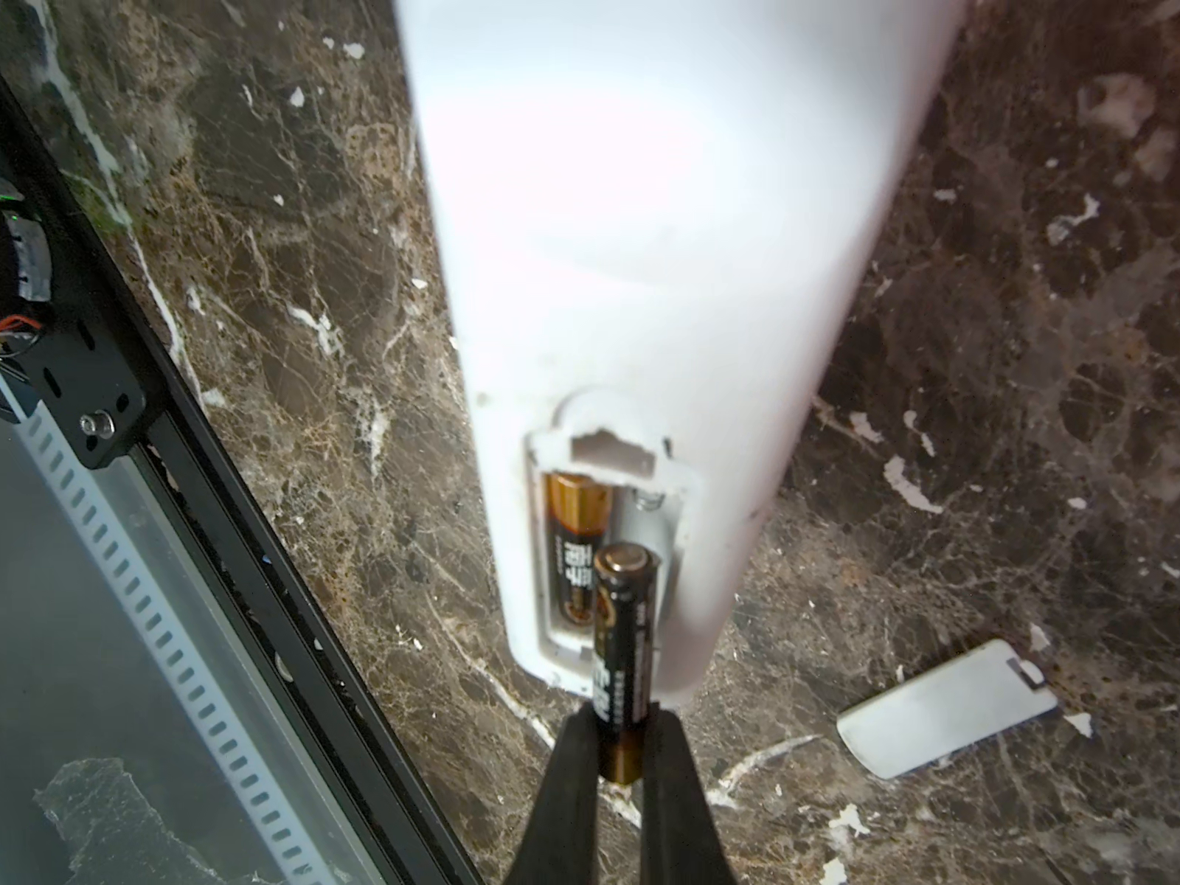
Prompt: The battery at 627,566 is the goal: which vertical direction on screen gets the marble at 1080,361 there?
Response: down

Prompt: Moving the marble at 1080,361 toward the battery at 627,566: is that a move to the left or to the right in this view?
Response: left

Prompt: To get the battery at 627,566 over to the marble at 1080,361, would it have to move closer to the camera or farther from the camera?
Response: farther

